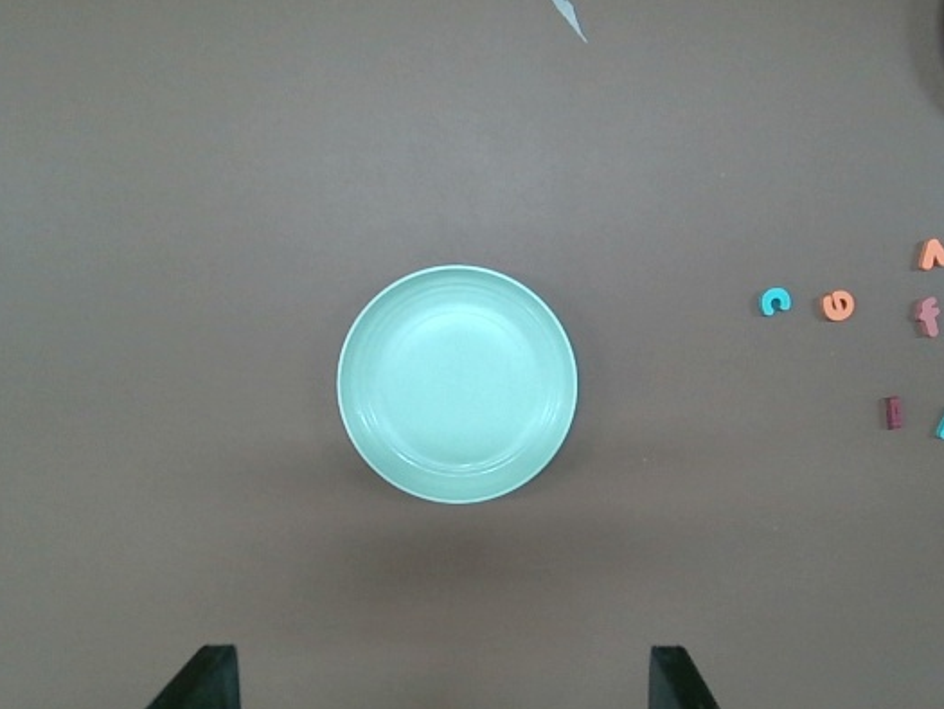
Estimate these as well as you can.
The distance between the camera and the green plate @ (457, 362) comes out to 58.9 cm.
